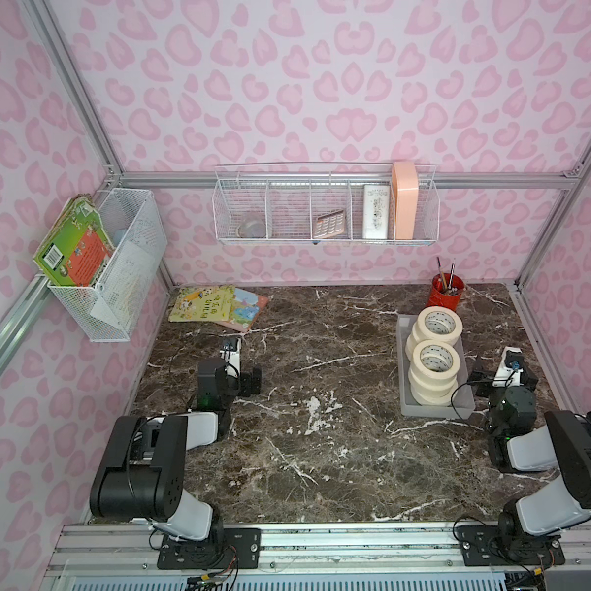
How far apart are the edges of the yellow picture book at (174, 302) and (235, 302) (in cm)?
20.0
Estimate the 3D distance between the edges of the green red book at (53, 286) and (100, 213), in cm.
18.8
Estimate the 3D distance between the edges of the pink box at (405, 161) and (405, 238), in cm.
18.4
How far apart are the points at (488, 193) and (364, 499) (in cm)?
86.2
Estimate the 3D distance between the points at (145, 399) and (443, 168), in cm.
99.4
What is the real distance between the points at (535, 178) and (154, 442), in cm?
106.6
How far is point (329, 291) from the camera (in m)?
1.224
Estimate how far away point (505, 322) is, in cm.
113.3
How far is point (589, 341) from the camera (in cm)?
97.4
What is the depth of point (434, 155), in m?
0.945
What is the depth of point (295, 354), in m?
1.058
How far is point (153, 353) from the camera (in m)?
1.070
